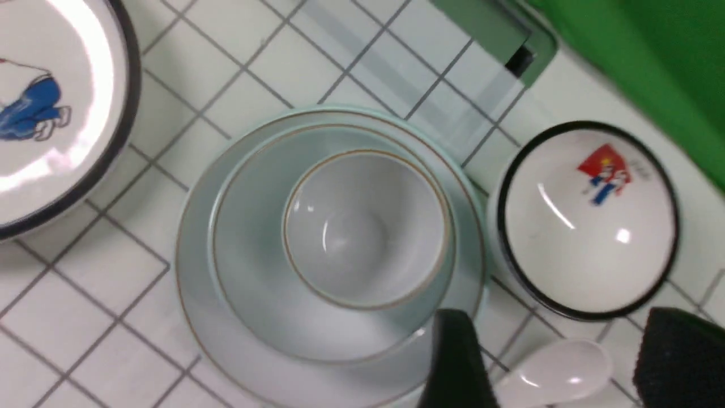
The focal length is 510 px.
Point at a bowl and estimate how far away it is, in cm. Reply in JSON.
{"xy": [366, 228], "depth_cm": 30.2}
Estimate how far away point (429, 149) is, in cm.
30.0
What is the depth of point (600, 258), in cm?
30.2
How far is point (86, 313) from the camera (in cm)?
27.7
